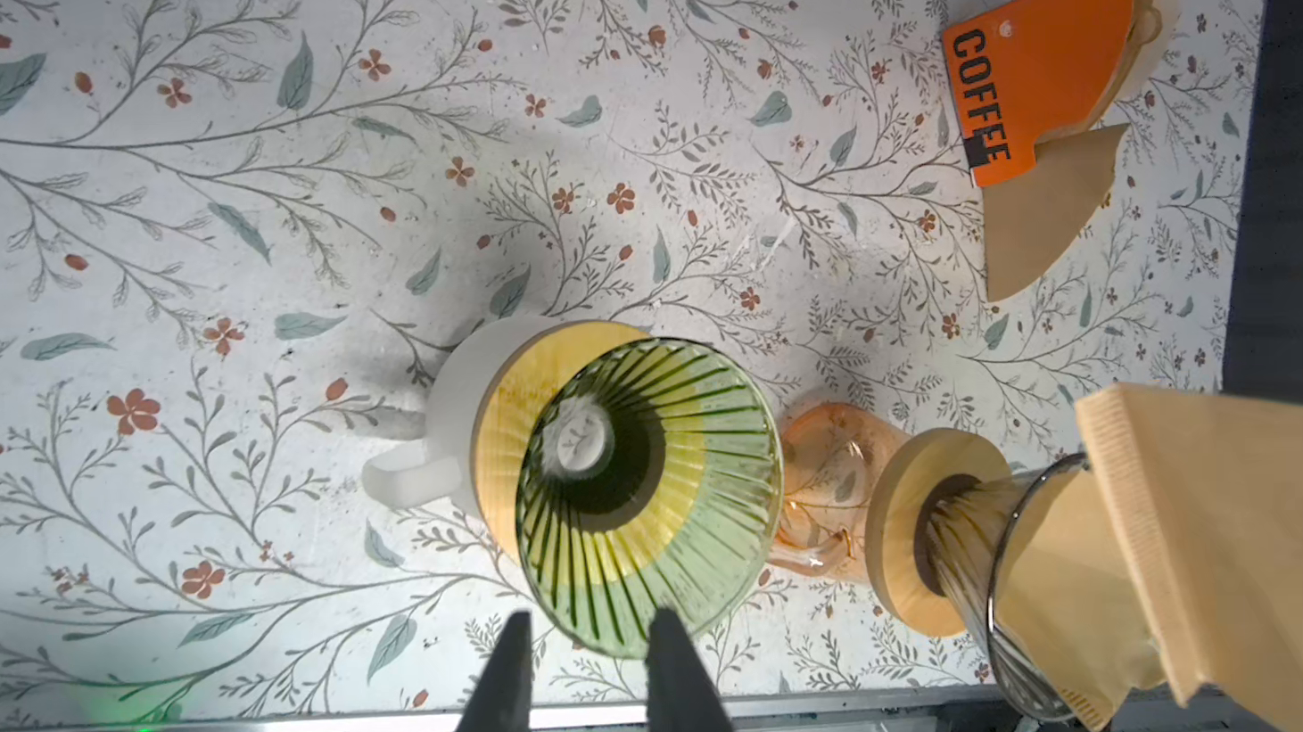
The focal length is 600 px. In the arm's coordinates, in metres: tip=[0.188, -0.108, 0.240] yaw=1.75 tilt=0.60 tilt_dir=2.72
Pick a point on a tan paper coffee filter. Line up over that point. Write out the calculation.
Tan paper coffee filter: at (1073, 617)
Where the gripper would land: (422, 423)
Error right in the picture ≈ 0.247 m
Error up in the picture ≈ -0.070 m
Picture right, in the arm's axes = (cos(yaw), sin(yaw)) = (cos(1.75), sin(1.75)) = (-0.178, 0.984)
Picture up, in the arm's axes = (-sin(yaw), cos(yaw)) = (-0.984, -0.178)
Move = error right × picture right + error up × picture up = 0.247 × (-0.178, 0.984) + (-0.070) × (-0.984, -0.178) = (0.025, 0.256) m
Target = tip + move = (0.188, -0.108) + (0.025, 0.256) = (0.213, 0.148) m
Length of the move = √(0.025² + 0.256²) = 0.257 m
Lined up to begin with (within 0.02 m)? 0.257 ≥ 0.02, so no
